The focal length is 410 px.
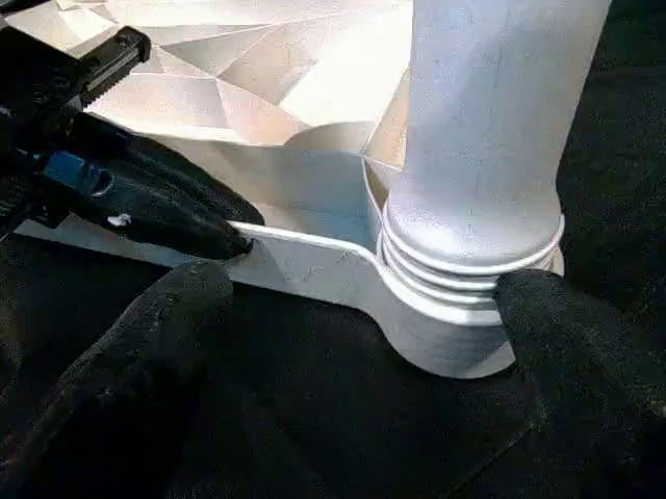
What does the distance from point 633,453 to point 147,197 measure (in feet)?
0.418

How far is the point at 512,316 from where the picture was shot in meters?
0.088

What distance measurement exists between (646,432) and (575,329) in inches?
0.71

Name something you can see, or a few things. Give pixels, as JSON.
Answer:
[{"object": "corner socket", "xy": [458, 333]}]

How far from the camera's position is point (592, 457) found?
0.203 ft

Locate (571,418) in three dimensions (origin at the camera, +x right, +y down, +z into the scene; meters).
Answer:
(0.039, 0.027, 0.066)

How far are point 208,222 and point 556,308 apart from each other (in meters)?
0.097

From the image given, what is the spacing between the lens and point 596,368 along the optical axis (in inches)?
2.37

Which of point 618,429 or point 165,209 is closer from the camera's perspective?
point 618,429

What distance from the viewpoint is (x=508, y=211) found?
0.096 m

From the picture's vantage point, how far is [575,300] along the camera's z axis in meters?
0.074

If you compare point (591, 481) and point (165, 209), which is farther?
point (165, 209)

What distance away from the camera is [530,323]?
0.080 meters

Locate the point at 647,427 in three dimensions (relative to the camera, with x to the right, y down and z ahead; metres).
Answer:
(0.041, 0.023, 0.052)

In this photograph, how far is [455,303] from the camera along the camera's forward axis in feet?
0.366

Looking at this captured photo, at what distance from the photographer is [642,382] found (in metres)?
0.055

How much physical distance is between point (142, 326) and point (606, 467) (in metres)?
0.076
